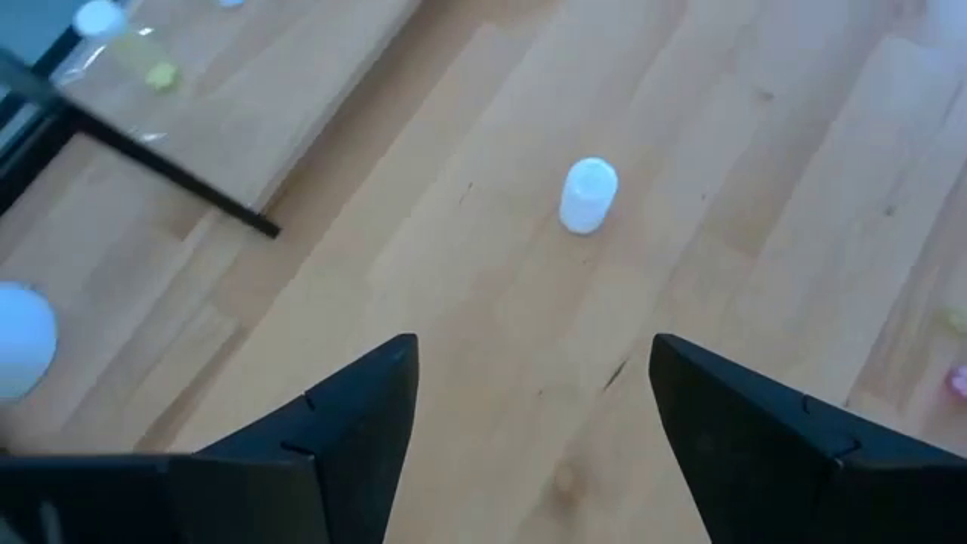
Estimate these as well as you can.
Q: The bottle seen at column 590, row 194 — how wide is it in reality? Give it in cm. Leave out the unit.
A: 3.2
